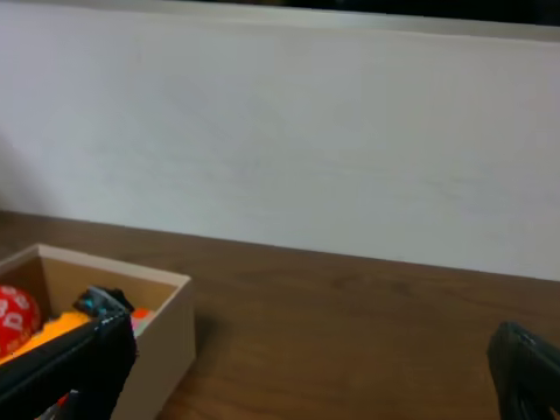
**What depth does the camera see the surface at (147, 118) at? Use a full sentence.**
Measured from the camera, the surface at (147, 118) is 24.6 inches away.

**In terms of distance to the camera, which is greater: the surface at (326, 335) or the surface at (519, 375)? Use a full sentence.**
Of the surface at (326, 335) and the surface at (519, 375), the more distant from the viewpoint is the surface at (326, 335).

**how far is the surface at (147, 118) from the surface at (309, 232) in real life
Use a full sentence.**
Taking depth into account, the surface at (309, 232) and the surface at (147, 118) are 12.8 inches apart.

